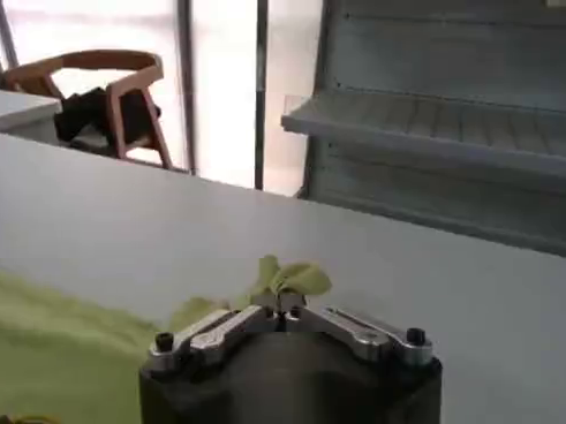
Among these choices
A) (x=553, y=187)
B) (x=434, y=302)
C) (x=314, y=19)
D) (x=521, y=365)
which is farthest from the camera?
(x=314, y=19)

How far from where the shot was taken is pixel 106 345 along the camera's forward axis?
239mm

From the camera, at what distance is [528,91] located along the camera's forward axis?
3.504 ft

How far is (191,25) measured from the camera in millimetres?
1606

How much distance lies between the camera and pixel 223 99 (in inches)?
66.51

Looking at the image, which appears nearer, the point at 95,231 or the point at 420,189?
the point at 95,231

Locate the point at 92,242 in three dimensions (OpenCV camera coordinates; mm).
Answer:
(-174, 28, 342)

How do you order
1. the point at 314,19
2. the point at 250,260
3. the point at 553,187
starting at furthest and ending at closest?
the point at 314,19 > the point at 553,187 > the point at 250,260

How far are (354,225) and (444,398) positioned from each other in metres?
0.19

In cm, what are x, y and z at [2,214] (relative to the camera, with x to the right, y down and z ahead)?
(-28.7, 0.3, 37.7)

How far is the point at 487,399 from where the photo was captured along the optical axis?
0.736ft

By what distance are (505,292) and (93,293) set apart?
12.75 inches

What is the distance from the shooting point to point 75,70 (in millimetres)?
1833

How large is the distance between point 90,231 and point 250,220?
0.15 meters

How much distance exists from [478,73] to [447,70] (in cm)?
8.2

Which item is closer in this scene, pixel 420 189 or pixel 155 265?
pixel 155 265

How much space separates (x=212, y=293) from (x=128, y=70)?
1772 mm

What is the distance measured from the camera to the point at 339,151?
1309mm

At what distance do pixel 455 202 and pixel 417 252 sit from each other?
3.219 ft

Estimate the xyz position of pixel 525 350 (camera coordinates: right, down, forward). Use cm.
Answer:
(16.2, 9.3, 25.8)

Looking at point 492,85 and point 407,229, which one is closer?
point 407,229

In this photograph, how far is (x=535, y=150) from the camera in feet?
2.68

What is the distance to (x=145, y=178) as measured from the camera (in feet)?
1.53
